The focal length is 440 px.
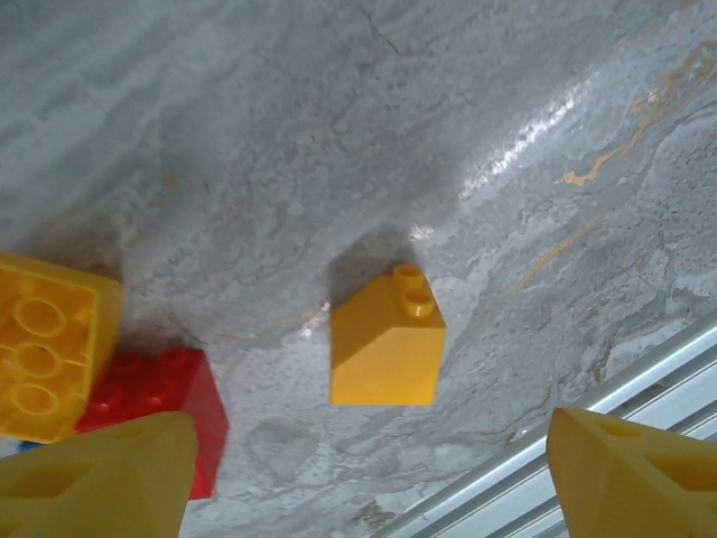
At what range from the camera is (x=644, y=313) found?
162 mm

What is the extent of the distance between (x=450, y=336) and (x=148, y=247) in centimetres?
10.7

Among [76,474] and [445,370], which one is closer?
[76,474]

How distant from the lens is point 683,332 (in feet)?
0.549

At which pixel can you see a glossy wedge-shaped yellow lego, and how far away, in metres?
(387, 348), 0.123 metres

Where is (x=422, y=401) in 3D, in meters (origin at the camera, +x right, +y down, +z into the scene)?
(0.018, 0.040, 0.133)

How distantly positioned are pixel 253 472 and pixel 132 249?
0.108 metres

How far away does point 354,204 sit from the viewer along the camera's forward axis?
0.136 m

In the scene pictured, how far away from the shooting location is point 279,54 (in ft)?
0.381

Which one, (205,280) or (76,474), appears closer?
(76,474)

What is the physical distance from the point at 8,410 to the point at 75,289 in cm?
5.6

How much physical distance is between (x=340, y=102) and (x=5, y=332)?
0.385ft

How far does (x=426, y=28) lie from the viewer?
116 mm

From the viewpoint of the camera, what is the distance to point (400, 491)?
0.648 feet

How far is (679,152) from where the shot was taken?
13.6 cm

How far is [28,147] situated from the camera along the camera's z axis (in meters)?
0.122

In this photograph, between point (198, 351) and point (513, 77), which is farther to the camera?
point (198, 351)

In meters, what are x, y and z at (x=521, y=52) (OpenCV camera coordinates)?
(0.043, -0.060, 0.120)
